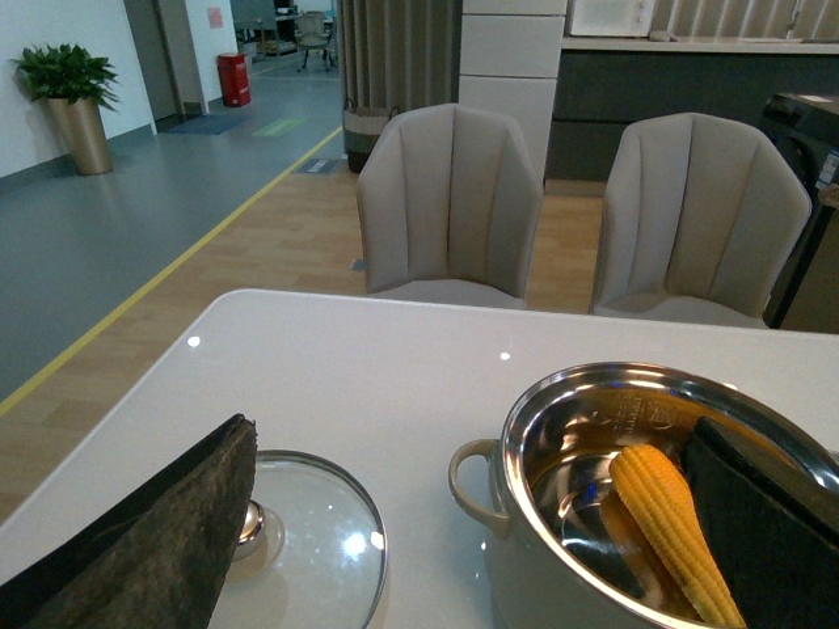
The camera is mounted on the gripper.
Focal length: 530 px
What's the distance between the gripper's fingertips and the corn at (669, 526)? Tell me briefly.
Answer:
The separation between the fingertips and the corn at (669, 526) measures 0.369 m.
Distance from the end of the fingers to the pot at (616, 380), please. Tell me briefly.
Answer:
Measured from the fingertips, the pot at (616, 380) is 0.387 m away.
